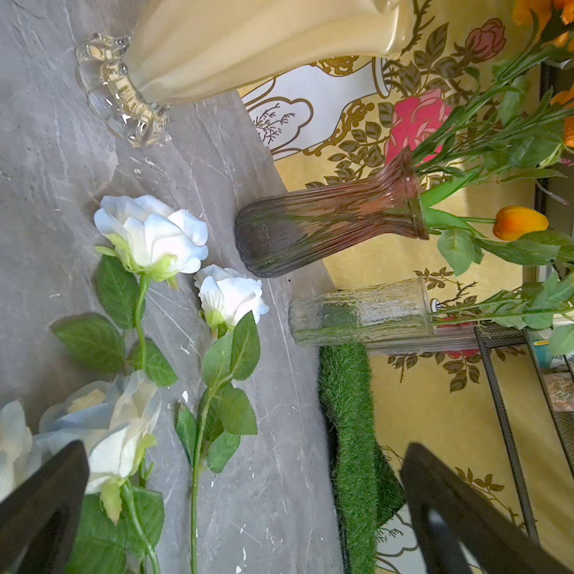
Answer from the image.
right or left: to end up in the horizontal centre of the frame, which way does the orange-yellow tulip seen at (x=516, y=220) move? -> Left
The gripper won't move. Which way, right or left in this image, does the pale blue-white rose seen at (x=159, y=237) have to travel to get in line with it? -> Right
In image coordinates, must the green stem seen at (x=149, y=546) move up or down to reach the pale blue-white rose seen at (x=159, y=237)? -> Up
